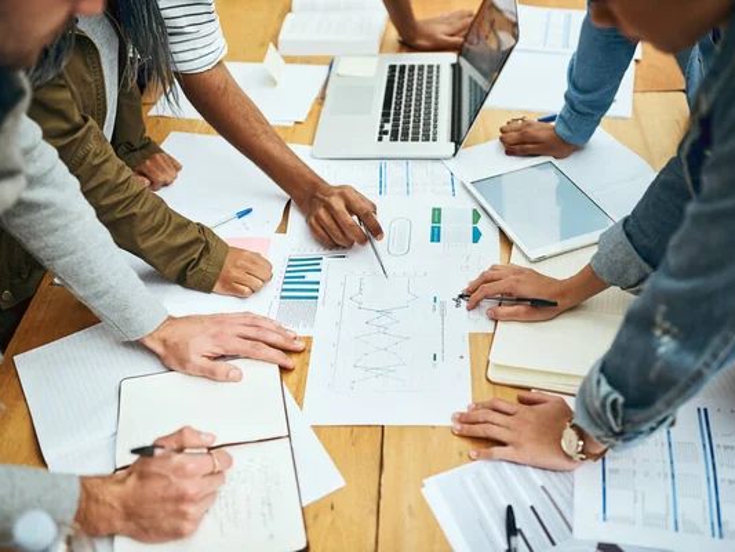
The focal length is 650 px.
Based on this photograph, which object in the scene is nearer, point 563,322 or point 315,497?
point 315,497

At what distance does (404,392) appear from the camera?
2.74 feet

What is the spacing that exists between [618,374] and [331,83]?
37.6 inches

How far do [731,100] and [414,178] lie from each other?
28.0 inches

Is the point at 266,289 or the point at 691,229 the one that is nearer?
the point at 691,229

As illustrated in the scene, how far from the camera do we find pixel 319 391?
2.78ft

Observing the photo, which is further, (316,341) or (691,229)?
(316,341)

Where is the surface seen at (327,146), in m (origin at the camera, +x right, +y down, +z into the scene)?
(-0.08, -0.25, 1.24)

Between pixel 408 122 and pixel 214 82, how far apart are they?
380mm

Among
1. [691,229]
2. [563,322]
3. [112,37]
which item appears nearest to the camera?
[691,229]

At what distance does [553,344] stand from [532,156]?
1.47 feet

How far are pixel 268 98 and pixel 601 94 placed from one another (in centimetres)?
67

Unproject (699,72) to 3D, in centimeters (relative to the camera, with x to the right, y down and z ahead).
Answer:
(56, -34, 109)

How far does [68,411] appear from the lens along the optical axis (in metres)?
0.84

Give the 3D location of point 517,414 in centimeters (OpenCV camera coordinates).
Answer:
(18, 17, 79)

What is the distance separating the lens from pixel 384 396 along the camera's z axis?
0.83 m

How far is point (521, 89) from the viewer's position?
4.47 ft

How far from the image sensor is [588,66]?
1.10 meters

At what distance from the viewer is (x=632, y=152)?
1.19 metres

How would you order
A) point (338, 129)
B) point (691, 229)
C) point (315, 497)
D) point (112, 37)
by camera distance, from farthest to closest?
point (338, 129)
point (112, 37)
point (315, 497)
point (691, 229)

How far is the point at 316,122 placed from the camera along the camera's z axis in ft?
4.32

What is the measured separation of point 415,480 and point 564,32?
1160 millimetres

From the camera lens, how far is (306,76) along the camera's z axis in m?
1.42
